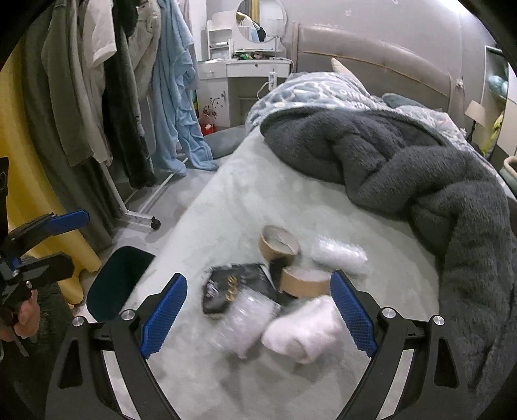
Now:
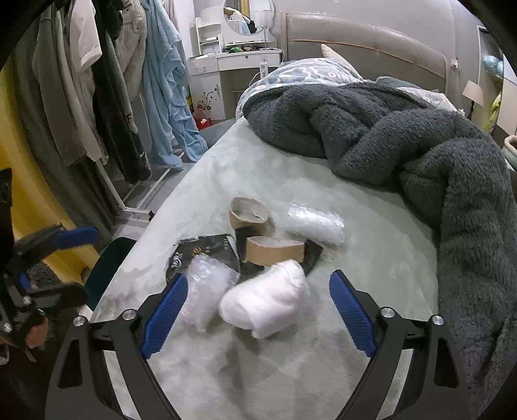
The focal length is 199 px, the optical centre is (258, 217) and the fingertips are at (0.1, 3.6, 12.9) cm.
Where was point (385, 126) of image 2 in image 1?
[405, 163]
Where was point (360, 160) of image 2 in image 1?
[378, 192]
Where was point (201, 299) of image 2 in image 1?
[247, 331]
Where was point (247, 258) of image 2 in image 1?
[283, 289]
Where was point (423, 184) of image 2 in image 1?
[434, 220]
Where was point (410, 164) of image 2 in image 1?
[423, 199]
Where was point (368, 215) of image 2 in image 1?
[382, 245]
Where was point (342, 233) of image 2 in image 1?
[365, 265]
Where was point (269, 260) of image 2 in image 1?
[306, 292]
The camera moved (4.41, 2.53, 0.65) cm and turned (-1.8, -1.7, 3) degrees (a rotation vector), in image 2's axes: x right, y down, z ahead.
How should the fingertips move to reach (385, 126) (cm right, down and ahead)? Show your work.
Same point in image 1: (405, 163)
Lens distortion: too large to triangulate
Estimated depth ≈ 21.0 cm
Right of the camera ≈ 17.5 cm
Down from the camera ≈ -12.5 cm
From the fingertips = (right, down, depth) - fingertips = (17.5, -12.5, 21.0) - (0.1, 3.6, 12.9) = (17.4, -16.1, 8.1) cm
Would closing now pinch that exact spot? no
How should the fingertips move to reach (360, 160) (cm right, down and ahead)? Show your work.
Same point in image 1: (378, 192)
Lens distortion: too large to triangulate
Estimated depth ≈ 25.3 cm
Right of the camera ≈ 14.8 cm
Down from the camera ≈ -8.3 cm
From the fingertips = (right, down, depth) - fingertips = (14.8, -8.3, 25.3) - (0.1, 3.6, 12.9) = (14.7, -11.9, 12.4) cm
Would closing now pinch that exact spot? no
